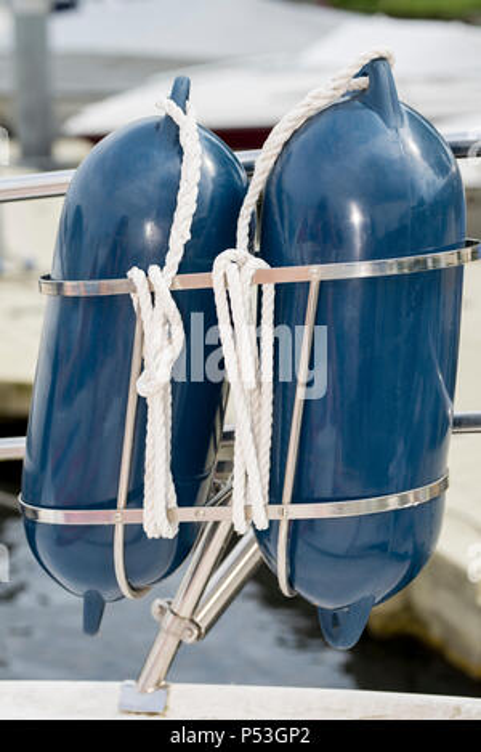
[request] The blue boat fender at pixel [367, 345] is how far from the camera? (in meters)
[reply] Looks like 1.74 meters.
[request] the white rope at pixel [242, 310] or the metal bracket at pixel [143, 699] nearer to camera
[reply] It's the white rope.
[request] From end to end, how long is the rope knot at pixel [164, 334]? (in meters)
[reply] I'd put the rope knot at pixel [164, 334] at 0.40 meters.
